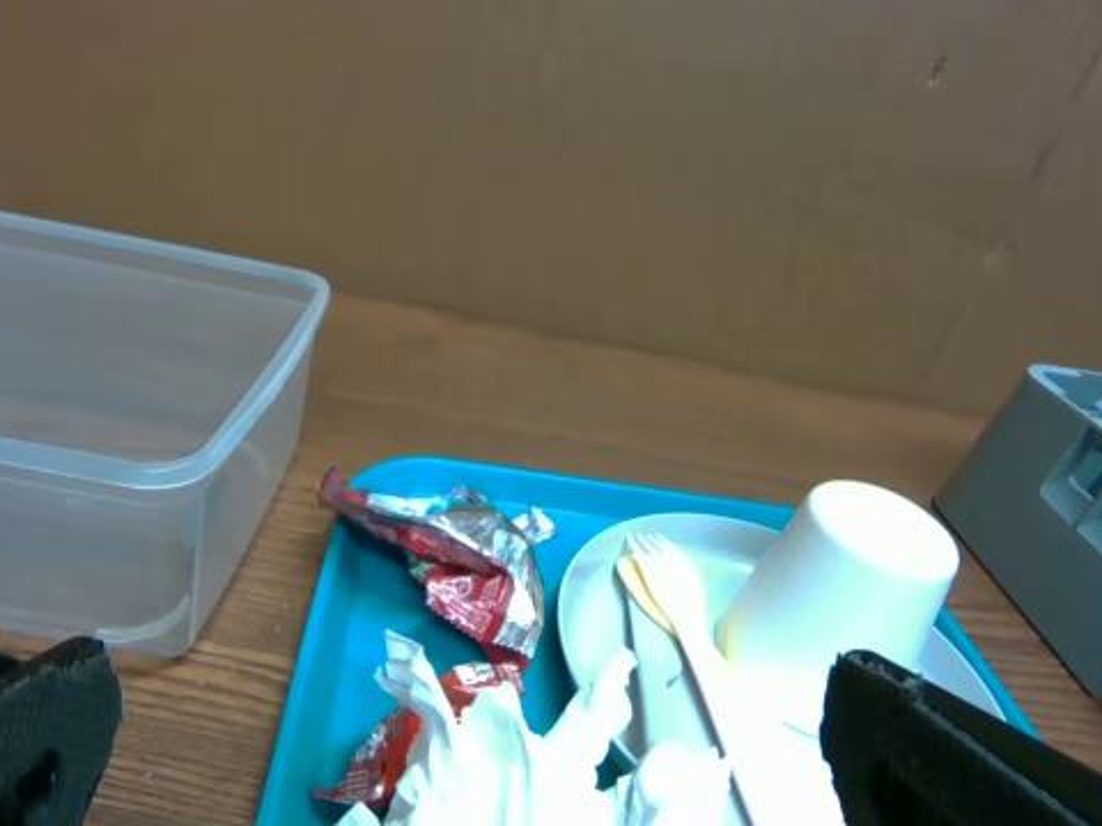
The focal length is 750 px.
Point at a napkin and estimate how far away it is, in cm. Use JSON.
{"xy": [494, 776], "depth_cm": 20.6}
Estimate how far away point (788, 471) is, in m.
0.491
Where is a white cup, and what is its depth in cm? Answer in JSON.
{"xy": [850, 581], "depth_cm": 27.5}
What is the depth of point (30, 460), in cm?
22.5
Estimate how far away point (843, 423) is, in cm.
56.8
